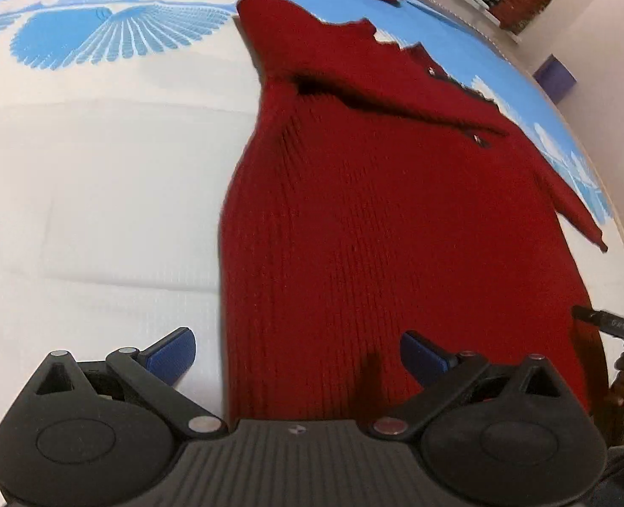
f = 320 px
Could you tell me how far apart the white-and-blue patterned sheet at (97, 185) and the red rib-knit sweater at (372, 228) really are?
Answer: 19 centimeters
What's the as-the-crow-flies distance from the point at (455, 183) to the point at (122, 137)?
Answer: 30 centimeters
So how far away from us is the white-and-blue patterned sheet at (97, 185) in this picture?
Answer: 17 centimeters
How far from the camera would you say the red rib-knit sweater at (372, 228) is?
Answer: 22 centimeters
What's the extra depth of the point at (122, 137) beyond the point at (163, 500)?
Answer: 15 centimeters
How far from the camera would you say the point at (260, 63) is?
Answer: 28 centimeters
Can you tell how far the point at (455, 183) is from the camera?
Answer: 29 centimeters
